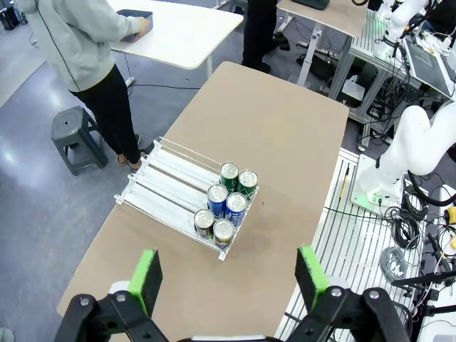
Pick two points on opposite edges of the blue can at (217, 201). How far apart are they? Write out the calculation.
Actual size: about 4.5 cm
Opposite edges: (208, 201), (226, 201)
Size in pixels = 226 - 208 = 18 px
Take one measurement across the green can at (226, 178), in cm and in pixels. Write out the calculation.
Actual size: about 4.7 cm
Opposite edges: (220, 178), (238, 178)
Size in pixels = 238 - 220 = 18 px
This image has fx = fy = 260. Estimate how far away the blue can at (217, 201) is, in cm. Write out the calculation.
Distance from the camera = focal length * actual size / size in pixels = 260 * 4.5 / 18 = 65.0 cm
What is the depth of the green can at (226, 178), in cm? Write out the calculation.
Distance from the camera = focal length * actual size / size in pixels = 260 * 4.7 / 18 = 67.9 cm
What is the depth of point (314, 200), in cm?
79.2
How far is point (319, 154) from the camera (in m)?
0.877
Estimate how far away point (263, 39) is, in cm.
192.5
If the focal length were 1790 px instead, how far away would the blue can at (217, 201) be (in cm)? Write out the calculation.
Distance from the camera = focal length * actual size / size in pixels = 1790 * 4.5 / 18 = 447.5 cm
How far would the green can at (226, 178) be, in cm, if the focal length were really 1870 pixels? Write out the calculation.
Distance from the camera = focal length * actual size / size in pixels = 1870 * 4.7 / 18 = 488.3 cm
